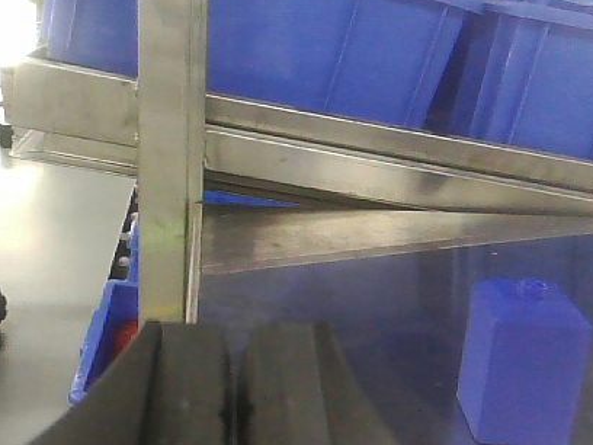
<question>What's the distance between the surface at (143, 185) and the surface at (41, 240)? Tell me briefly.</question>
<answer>Around 1908mm.</answer>
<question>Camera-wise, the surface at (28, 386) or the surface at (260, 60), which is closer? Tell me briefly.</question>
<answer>The nearer one is the surface at (260, 60).</answer>
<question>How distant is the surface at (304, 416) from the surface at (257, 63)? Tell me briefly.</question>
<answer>Around 705mm.</answer>
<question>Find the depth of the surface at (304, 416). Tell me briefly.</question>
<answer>The depth is 86mm.</answer>
